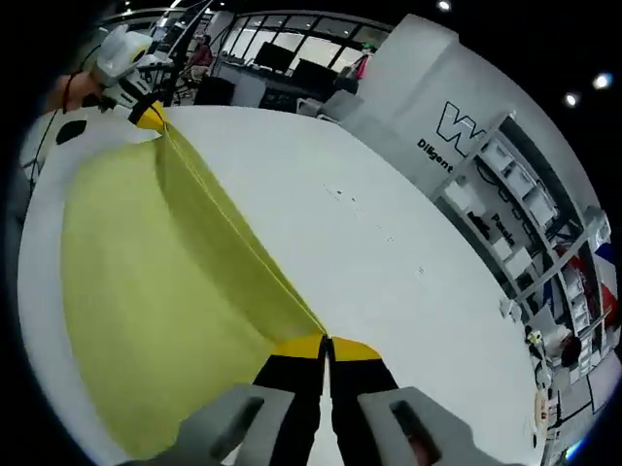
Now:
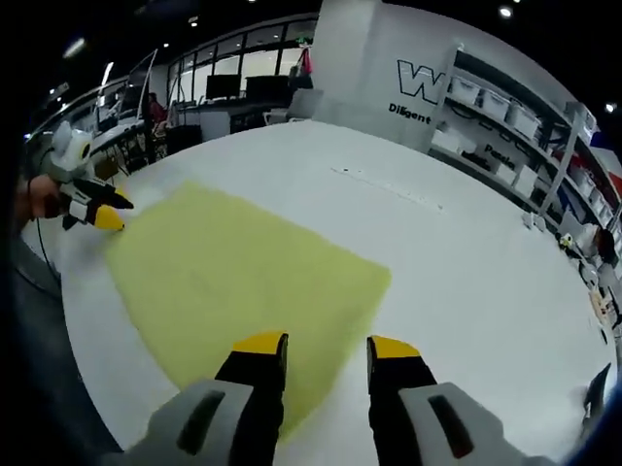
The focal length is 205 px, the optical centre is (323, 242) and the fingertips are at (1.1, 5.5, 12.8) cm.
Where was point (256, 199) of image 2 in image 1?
[231, 183]
